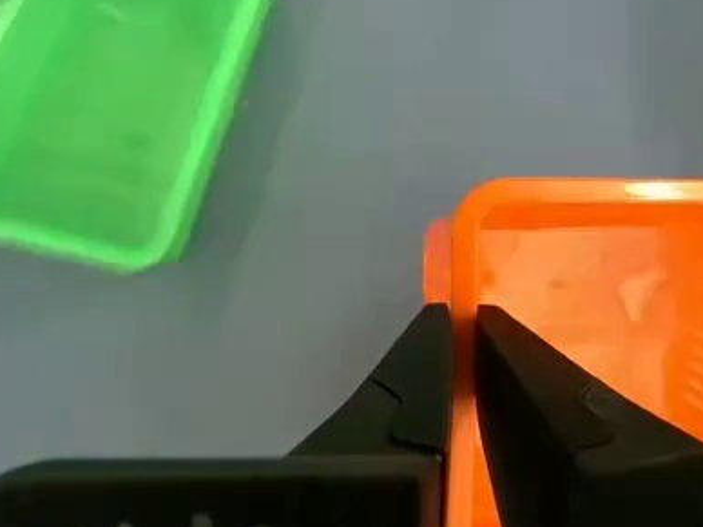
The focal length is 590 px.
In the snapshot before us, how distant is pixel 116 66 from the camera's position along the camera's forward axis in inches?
8.83

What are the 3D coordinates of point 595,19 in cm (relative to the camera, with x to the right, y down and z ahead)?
(10.5, -10.5, 24.1)

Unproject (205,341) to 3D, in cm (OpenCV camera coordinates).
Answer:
(-4.7, 2.5, 20.3)

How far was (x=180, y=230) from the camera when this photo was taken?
0.545ft

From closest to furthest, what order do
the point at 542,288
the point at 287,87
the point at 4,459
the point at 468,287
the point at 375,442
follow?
the point at 375,442 → the point at 468,287 → the point at 542,288 → the point at 4,459 → the point at 287,87

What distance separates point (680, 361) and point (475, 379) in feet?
0.301

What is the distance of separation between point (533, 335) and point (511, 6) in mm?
197

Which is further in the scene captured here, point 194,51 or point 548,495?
point 194,51

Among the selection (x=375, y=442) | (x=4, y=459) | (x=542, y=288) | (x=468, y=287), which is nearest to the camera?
(x=375, y=442)

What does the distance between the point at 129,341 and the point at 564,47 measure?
0.657 feet

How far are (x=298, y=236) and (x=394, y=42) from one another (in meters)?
0.089

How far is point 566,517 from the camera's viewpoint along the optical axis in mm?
62

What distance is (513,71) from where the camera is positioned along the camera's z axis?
23.3 centimetres

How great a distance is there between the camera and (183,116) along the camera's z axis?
0.220 m

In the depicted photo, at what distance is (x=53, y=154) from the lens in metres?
0.215

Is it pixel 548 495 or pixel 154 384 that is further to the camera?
pixel 154 384

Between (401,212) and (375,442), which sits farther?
(401,212)

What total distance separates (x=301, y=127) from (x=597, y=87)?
0.400ft

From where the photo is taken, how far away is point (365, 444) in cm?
6.2

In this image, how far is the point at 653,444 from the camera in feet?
0.195

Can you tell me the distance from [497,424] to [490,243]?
0.071 metres

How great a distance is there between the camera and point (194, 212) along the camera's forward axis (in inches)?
7.71

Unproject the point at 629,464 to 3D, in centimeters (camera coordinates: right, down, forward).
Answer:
(2.7, 2.0, 5.6)
